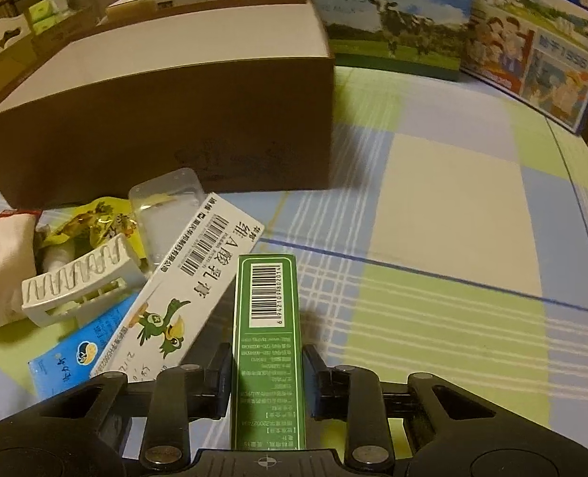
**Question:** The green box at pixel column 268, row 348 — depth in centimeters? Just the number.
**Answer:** 13.1

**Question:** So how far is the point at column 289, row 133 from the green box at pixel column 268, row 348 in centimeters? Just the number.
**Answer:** 16.9

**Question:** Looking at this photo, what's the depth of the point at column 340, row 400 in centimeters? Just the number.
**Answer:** 9.3

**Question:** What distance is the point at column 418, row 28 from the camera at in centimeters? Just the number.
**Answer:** 39.7

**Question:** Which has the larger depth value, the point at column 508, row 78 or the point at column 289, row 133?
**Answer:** point at column 508, row 78

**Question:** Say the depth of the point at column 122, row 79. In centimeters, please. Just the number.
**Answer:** 20.7

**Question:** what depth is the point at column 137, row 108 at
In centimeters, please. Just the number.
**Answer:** 22.6

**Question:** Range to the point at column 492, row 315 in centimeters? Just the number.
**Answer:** 21.4

